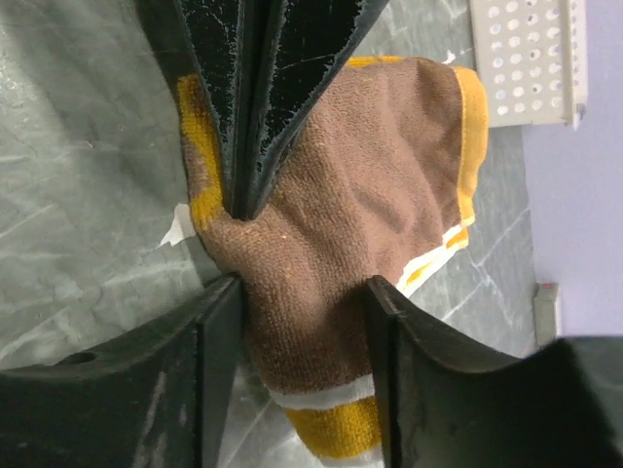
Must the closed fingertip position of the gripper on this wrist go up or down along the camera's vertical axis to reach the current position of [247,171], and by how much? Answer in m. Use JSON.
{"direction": "up", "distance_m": 0.036}

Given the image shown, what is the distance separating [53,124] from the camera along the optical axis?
105 millimetres

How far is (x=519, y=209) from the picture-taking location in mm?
596

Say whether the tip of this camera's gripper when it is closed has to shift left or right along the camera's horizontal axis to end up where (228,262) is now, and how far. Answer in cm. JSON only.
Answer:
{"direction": "left", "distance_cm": 2.4}

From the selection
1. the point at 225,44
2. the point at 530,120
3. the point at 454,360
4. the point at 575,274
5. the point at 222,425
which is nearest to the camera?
the point at 454,360

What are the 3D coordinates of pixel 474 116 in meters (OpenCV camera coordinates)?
(0.093, -0.067, 0.239)

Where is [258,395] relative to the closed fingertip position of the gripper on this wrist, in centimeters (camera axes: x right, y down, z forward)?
(-1.7, 4.4, 1.4)

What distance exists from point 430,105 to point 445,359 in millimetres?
192

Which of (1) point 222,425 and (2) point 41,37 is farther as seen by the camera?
(1) point 222,425

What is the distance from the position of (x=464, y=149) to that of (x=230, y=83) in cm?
17.7

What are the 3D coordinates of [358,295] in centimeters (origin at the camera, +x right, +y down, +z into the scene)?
(1.6, 2.1, 14.3)

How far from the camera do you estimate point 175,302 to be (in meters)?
0.133

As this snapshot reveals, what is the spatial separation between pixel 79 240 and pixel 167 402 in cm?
5.3

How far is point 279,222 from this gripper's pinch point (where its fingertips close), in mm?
24

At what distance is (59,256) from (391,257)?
5.78 inches

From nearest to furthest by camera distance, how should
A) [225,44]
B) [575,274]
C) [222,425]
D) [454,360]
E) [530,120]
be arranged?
[454,360], [225,44], [222,425], [530,120], [575,274]

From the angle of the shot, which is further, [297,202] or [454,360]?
[297,202]

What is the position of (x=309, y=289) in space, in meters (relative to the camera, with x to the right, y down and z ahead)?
(-0.001, 0.018, 0.139)

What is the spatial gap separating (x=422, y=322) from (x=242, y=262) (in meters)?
0.064

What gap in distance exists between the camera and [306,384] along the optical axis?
138 mm

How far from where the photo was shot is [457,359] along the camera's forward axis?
71mm

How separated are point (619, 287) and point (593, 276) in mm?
39

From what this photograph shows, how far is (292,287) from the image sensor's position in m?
0.137

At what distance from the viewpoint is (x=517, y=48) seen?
1.247 feet

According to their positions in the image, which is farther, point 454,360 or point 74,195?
point 74,195

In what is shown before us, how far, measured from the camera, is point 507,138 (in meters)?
0.535

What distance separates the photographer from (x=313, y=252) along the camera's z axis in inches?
5.59
